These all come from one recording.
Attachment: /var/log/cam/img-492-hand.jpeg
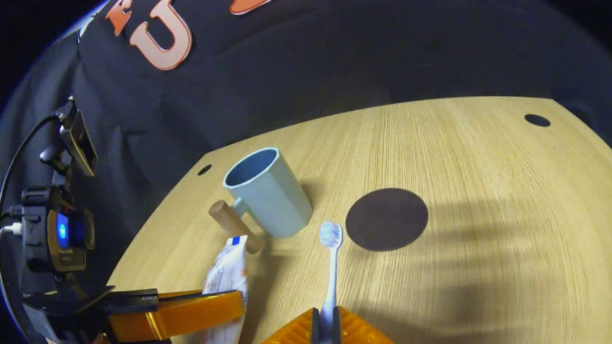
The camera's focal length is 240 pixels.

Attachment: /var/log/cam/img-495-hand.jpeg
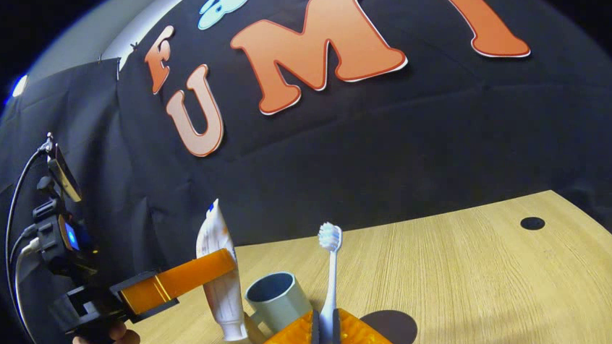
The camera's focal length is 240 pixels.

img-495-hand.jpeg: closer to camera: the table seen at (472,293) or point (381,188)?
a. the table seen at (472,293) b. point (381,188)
a. the table seen at (472,293)
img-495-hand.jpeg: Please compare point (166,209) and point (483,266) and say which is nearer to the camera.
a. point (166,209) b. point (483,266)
b. point (483,266)
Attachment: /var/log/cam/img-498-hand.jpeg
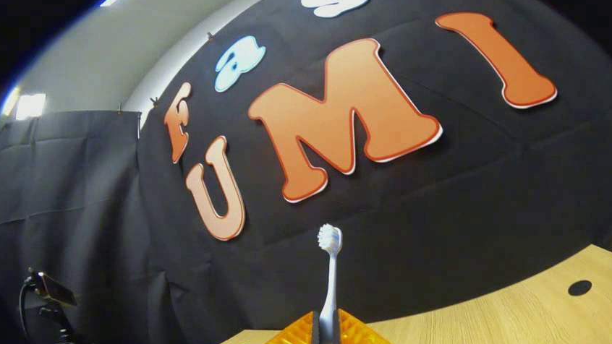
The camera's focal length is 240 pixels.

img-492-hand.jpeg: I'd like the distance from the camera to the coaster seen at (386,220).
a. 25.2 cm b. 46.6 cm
a. 25.2 cm
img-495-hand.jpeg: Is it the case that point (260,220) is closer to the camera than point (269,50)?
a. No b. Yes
a. No
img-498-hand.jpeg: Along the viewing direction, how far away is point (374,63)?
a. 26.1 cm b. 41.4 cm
b. 41.4 cm
